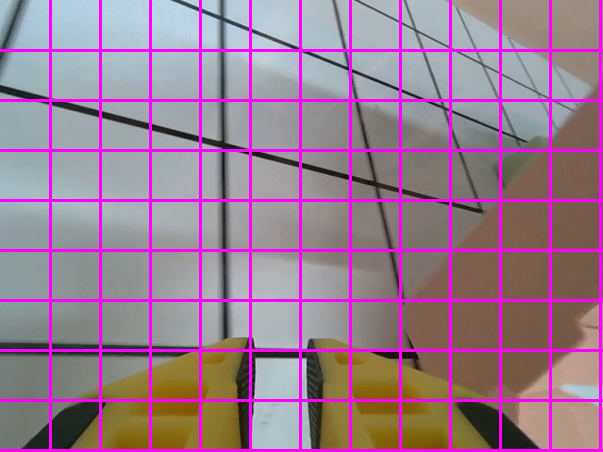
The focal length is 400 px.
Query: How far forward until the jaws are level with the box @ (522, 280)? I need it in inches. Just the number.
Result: 1.8
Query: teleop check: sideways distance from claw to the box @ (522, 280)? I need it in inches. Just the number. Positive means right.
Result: +3.4
